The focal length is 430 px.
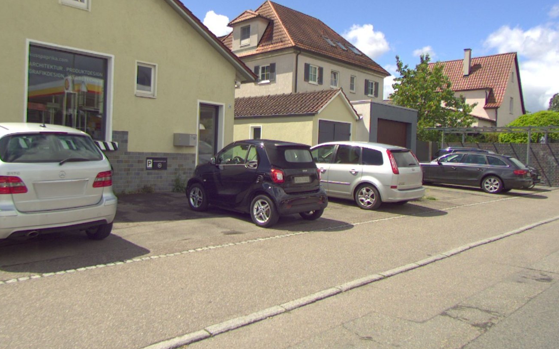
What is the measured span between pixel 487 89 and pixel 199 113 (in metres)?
33.6

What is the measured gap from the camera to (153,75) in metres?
11.1

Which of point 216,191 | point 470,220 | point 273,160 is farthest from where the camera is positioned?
point 470,220

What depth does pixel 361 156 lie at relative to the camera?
1077 centimetres

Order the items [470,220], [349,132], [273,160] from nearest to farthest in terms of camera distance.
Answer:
[273,160], [470,220], [349,132]

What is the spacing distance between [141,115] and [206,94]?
2.31 meters

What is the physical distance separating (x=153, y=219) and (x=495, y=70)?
41.7m

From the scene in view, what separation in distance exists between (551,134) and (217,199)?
79.8 ft

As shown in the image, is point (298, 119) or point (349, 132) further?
point (349, 132)

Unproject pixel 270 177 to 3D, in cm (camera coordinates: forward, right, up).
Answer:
(766, -19, -5)

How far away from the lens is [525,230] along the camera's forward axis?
31.4 feet

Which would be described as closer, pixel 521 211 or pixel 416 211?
pixel 416 211

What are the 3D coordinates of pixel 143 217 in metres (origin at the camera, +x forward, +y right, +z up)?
(7.75, -2.54, -0.77)

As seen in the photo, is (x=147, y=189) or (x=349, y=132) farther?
(x=349, y=132)

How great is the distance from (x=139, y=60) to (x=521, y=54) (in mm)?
41219

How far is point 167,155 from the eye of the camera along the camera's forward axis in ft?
37.7

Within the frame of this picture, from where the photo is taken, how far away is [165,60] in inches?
444

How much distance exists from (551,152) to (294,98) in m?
12.6

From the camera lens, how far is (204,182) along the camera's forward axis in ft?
28.7

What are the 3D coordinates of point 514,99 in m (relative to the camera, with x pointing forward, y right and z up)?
(42.25, 21.51, 6.77)

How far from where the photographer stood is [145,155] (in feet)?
36.0

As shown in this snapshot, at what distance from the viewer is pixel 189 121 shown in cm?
1201

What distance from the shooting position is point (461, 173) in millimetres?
17136
